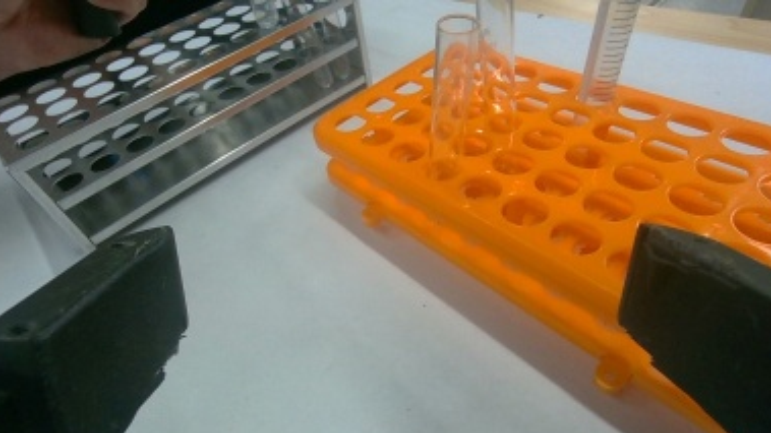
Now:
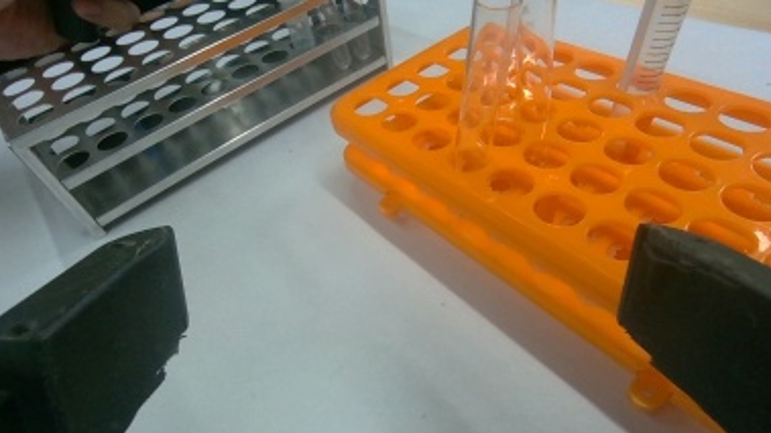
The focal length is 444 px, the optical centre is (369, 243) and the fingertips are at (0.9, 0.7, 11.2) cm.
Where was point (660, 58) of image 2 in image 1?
[613, 71]
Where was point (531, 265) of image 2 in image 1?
[504, 265]
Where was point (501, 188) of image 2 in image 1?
[474, 194]
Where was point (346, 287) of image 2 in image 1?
[333, 293]
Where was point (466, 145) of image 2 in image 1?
[439, 156]
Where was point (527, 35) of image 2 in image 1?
[492, 53]
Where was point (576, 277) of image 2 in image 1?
[545, 274]
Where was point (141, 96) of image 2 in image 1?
[131, 119]
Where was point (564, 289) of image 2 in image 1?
[535, 286]
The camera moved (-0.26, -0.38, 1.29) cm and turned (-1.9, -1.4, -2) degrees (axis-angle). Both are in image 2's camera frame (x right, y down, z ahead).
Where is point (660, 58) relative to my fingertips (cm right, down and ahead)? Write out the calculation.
Match in image 1: (613, 71)
Lens distortion: small
Corrected for the turn = (613, 71) rotated by (1.9, 1.4, 2) degrees = (637, 60)
Shift in x = 637 - 660 = -23 px
Pixels from centre = 637 - 369 = 268 px
Depth = (focal length * move right - pixels from centre * move ahead) / shift = (444 * (-0.26) - 268 * 1.29) / (-23) = (-115.44 - 345.72) / (-23) = -461.16 / (-23) = 20.1 cm
Right of the camera: about 13.4 cm
Down from the camera: about -8.4 cm
Offset = (right, down, depth) - fingertips = (13.4, -8.4, 20.1) - (0.9, 0.7, 11.2) = (12.5, -9.1, 8.9) cm
Between the fingers? no
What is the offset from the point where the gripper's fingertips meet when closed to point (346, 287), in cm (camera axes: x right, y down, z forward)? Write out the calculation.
Match in image 1: (333, 293)
Lens distortion: small
Corrected for the turn = (333, 293) rotated by (1.9, 1.4, 2) degrees = (343, 277)
Shift in y = 277 - 287 = -10 px
Pixels from centre = 277 - 243 = 34 px
Depth = (focal length * move down - pixels from centre * move ahead) / shift = (444 * (-0.38) - 34 * 1.29) / (-10) = (-168.72 - 43.86) / (-10) = -212.58 / (-10) = 21.3 cm
Right of the camera = (x - centre x) * depth / focal length = (346 - 369) * 21.3 / 444 = -1.1 cm
Down from the camera = (y - centre y) * depth / focal length = (287 - 243) * 21.3 / 444 = 2.1 cm
Offset = (right, down, depth) - fingertips = (-1.1, 2.1, 21.3) - (0.9, 0.7, 11.2) = (-2.0, 1.4, 10.1) cm
Between the fingers? no
